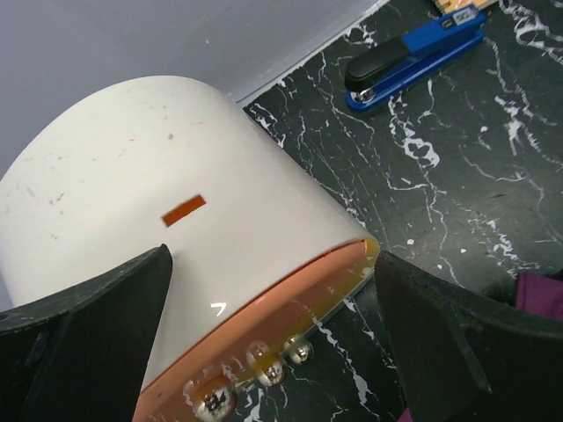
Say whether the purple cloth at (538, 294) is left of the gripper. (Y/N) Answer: N.
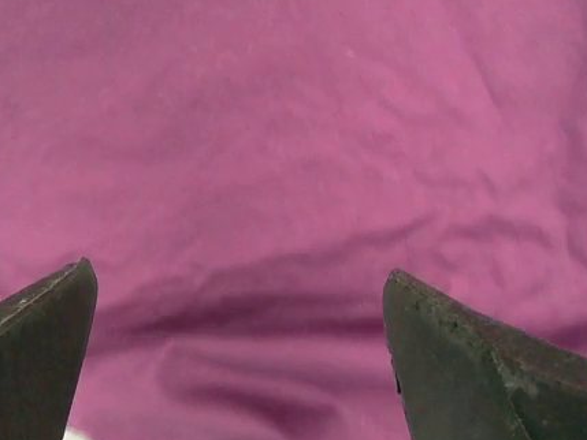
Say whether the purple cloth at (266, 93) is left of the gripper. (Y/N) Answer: N.
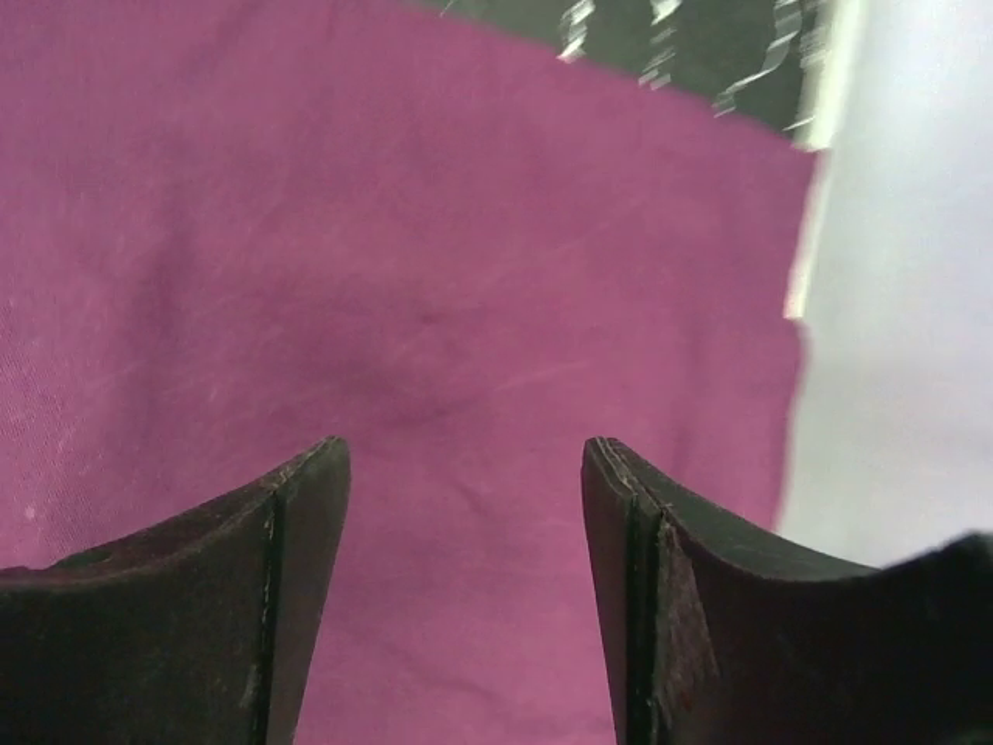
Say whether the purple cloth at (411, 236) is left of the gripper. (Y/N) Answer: Y.
